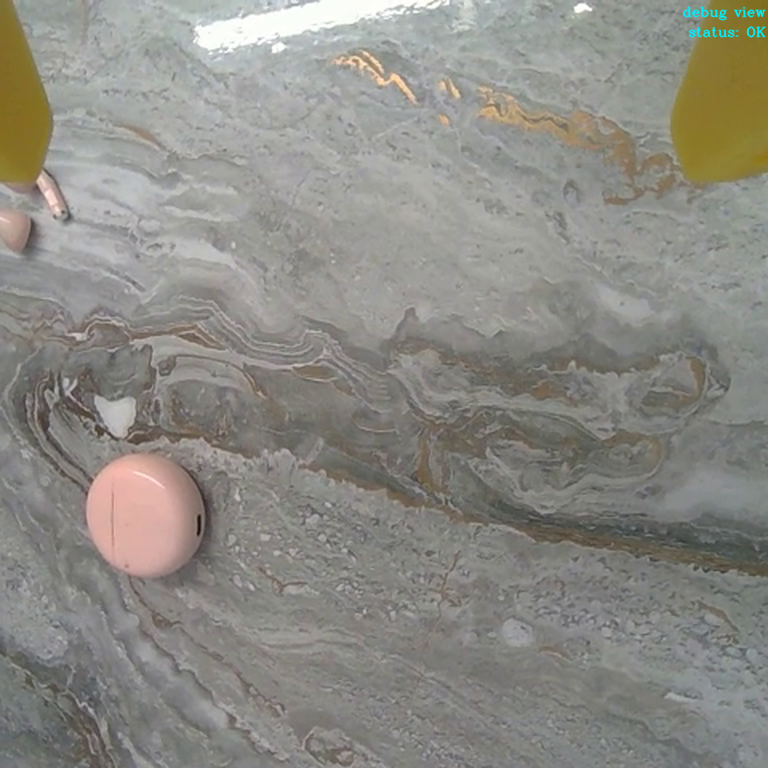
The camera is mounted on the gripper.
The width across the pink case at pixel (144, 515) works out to 4.9 centimetres.
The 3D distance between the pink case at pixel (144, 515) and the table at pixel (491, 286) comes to 15.5 centimetres.
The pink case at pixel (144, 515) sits 23.9 centimetres from the camera.
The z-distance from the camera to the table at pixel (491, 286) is 20.4 centimetres.
